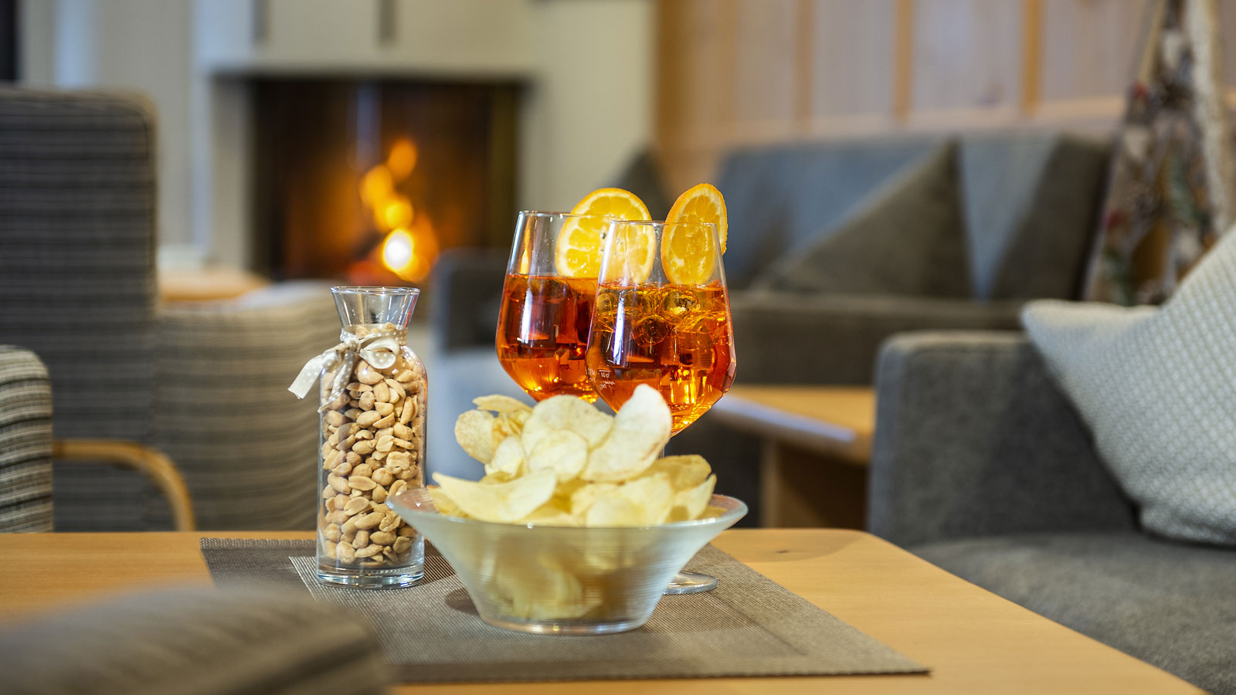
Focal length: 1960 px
Depth reading at the clear glass bowl located at (562, 567) in centimeters? Roughly is fine. Say it as you would aloud.

One hundred two centimetres.

The peanut filled jar located at (370, 440): how wide in centimeters? Roughly is fine. Say it as you would aloud.

Six centimetres.

What is the longest dimension of the bowl foot located at (565, 626) in centimeters? Roughly is fine. Say it as you would aloud.

Nine centimetres.

Along the viewing direction, how far away is the wine glass with orange drink located at (664, 316) in centimeters? Roughly is fine. Say it as you would aloud.

One hundred seventeen centimetres.

To grasp the wine glass with orange drink located at (664, 316), what opening width is needed in centimeters? Roughly is fine. Say it as you would aloud.

Eight centimetres.

